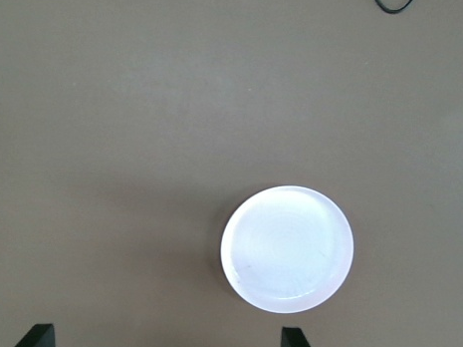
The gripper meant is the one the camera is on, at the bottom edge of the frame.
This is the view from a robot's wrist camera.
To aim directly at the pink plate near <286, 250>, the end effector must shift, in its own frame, down.
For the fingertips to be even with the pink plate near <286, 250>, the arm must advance 15.1 in.
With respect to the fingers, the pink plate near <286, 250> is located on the right.
